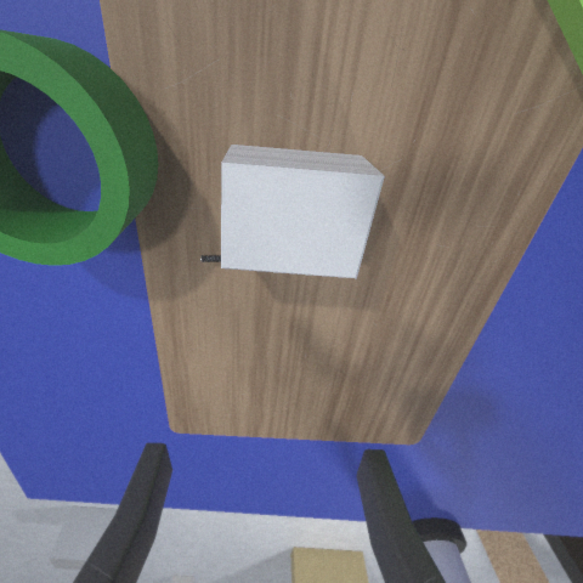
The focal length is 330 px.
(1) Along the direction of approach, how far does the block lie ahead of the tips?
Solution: approx. 9.1 cm
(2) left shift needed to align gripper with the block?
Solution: nope
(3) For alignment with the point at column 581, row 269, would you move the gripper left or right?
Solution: right
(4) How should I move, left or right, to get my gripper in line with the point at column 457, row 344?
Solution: right
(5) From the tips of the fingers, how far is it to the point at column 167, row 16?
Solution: approx. 20.0 cm
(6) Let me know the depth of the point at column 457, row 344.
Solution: approx. 26.8 cm
